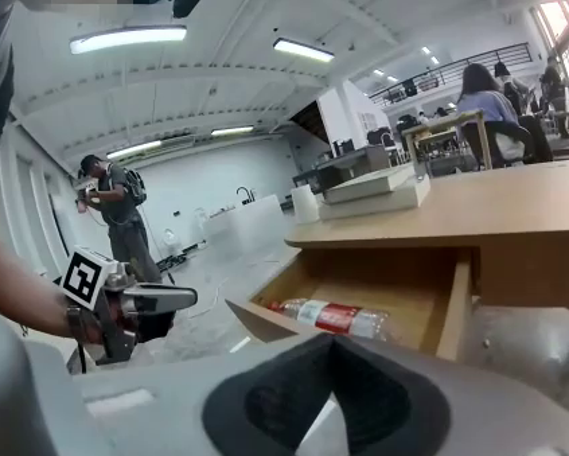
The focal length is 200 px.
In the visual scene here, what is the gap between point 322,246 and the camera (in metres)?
0.371

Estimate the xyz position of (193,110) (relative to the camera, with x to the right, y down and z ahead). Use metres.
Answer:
(-2.059, -2.484, 4.073)

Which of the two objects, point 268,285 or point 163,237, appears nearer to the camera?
point 268,285

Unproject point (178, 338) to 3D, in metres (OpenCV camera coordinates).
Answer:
(-0.688, 0.667, 1.158)

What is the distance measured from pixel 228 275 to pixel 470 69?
2675 millimetres

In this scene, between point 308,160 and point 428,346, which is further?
point 308,160

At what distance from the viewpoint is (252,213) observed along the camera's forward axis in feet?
8.595

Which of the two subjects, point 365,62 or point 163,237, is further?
point 163,237

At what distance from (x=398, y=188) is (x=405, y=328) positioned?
261 millimetres

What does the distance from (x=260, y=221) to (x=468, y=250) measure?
255.9 centimetres

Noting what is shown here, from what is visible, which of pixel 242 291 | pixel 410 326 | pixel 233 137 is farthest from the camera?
pixel 233 137

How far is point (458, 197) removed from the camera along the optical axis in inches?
11.87

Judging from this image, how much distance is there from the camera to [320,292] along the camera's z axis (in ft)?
1.339

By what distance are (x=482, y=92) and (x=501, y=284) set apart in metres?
1.429

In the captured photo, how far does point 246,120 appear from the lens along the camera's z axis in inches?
197.73

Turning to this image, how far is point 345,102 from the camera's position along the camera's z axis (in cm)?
404.7

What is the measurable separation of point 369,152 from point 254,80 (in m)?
2.855

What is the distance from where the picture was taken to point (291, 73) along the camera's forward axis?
146.15 inches

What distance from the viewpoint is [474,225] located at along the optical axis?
183 mm

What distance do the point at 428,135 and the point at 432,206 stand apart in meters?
0.752

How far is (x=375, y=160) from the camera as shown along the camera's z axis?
6.686 feet

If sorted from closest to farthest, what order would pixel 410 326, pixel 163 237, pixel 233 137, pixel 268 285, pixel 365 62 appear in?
1. pixel 410 326
2. pixel 268 285
3. pixel 365 62
4. pixel 163 237
5. pixel 233 137

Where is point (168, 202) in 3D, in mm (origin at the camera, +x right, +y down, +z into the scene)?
(-2989, -652, 5119)
